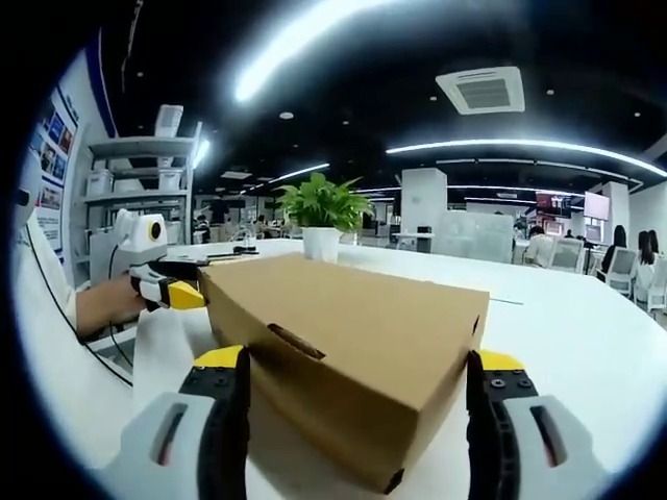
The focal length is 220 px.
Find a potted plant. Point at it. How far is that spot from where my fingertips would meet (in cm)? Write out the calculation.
Where the fingertips would meet: at (367, 343), depth ≈ 12.8 cm
Potted plant: at (323, 207), depth ≈ 77.0 cm
Forward = object depth - fingertip depth = 77.0 - 12.8 = 64.2 cm
Right of the fingertips ≈ -10.5 cm
Down from the fingertips ≈ -22.0 cm
Distance = √(forward² + right² + down²) = √(64.2² + (-10.5)² + (-22.0)²) = 68.7 cm
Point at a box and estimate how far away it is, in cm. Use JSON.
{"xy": [360, 351], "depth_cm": 8.9}
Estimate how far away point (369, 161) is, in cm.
482.3
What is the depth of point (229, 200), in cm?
536.2
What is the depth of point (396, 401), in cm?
6.0
